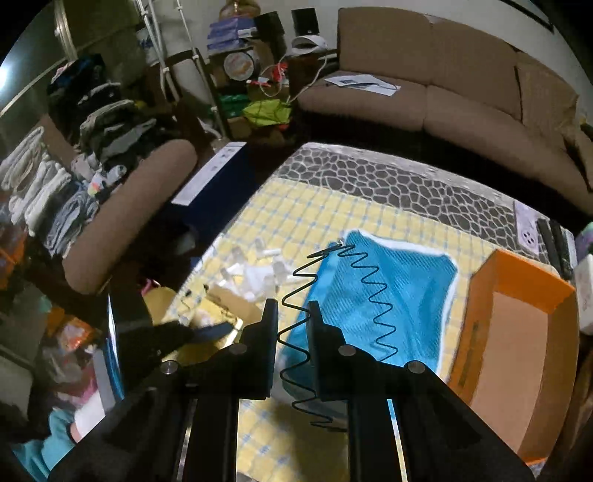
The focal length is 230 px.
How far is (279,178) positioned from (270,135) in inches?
37.10

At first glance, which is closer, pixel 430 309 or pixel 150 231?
pixel 430 309

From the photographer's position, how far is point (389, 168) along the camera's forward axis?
494mm

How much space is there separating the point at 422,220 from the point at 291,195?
0.276 m

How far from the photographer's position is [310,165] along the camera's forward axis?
538 mm

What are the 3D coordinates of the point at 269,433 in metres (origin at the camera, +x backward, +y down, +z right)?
(-0.231, 0.255, -0.030)

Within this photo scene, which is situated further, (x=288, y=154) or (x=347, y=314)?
(x=288, y=154)

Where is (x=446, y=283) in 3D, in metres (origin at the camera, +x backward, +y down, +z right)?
(-0.224, 0.044, 0.184)

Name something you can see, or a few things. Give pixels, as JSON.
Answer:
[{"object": "black zigzag wire spring", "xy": [386, 287]}]

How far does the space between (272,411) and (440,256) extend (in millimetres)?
302

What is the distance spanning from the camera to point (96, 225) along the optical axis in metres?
0.555

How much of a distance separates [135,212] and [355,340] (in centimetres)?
76.1

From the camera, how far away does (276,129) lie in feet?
4.080

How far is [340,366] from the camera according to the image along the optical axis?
0.241 feet

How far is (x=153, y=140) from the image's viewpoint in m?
0.724

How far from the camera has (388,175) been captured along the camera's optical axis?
478 mm

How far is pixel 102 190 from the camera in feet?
1.975

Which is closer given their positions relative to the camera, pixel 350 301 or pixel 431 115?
pixel 350 301
